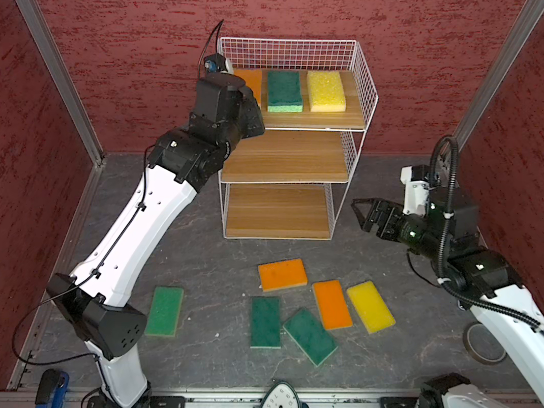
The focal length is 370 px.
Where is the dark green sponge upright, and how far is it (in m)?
(265, 309), 0.890 m
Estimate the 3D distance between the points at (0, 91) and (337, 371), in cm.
96.8
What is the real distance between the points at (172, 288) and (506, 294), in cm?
71.1
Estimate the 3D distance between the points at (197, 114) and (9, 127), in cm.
56.8
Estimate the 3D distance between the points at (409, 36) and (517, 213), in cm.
53.5
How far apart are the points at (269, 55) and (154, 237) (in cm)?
60.7
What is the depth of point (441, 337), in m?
0.869
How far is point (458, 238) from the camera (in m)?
0.545
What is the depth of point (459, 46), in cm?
96.5
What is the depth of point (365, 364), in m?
0.830
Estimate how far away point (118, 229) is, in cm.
46.5
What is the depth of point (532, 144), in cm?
89.9
